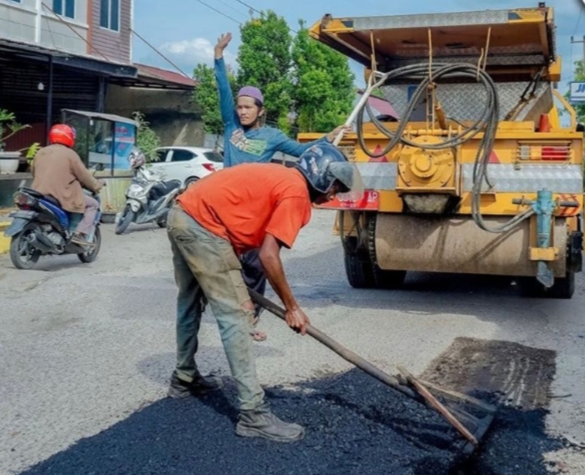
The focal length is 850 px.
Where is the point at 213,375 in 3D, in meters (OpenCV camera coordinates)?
(-0.49, 0.86, 5.29)

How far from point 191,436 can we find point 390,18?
4656 millimetres

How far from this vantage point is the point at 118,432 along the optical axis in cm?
419

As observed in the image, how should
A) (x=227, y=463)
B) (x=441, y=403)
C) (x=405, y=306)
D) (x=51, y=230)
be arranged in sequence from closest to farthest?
(x=227, y=463), (x=441, y=403), (x=405, y=306), (x=51, y=230)

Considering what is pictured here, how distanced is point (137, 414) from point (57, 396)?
2.20ft

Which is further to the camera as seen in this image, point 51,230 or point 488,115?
point 51,230

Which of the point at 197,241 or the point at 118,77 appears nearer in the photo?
the point at 197,241

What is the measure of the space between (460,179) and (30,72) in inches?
505

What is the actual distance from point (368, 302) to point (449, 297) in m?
0.93

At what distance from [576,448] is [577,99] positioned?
14.5 m

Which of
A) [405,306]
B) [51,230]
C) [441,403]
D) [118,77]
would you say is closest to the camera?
[441,403]

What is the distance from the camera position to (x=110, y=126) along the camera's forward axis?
15.5 meters

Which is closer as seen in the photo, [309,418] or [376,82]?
[309,418]

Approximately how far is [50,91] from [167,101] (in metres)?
7.51

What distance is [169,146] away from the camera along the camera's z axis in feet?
73.9

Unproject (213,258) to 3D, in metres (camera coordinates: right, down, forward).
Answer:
(-0.39, 0.11, 4.21)

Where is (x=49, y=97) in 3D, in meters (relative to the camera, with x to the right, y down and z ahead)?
(-4.51, -2.58, 15.75)

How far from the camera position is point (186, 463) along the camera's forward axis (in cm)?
383

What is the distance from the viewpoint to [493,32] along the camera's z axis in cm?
744

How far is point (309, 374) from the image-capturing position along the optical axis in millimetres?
5363

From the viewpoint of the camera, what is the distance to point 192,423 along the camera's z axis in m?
4.32

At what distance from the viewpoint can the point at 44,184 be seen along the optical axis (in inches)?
367

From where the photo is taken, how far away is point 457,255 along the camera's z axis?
23.6 ft
